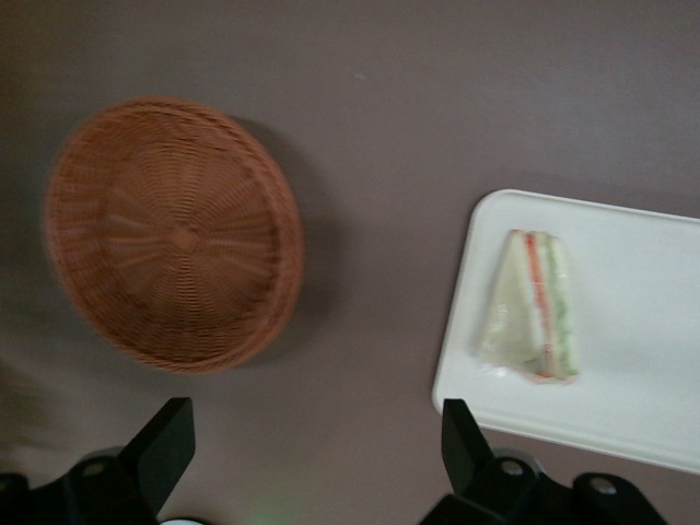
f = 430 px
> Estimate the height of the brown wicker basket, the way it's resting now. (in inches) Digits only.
2.3
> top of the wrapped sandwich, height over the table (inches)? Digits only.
3.8
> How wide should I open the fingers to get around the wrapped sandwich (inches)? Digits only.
3.0
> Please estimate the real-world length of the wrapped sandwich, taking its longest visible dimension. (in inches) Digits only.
5.5
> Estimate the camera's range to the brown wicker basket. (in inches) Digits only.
19.0
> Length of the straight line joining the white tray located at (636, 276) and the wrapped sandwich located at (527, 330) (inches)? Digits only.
4.8
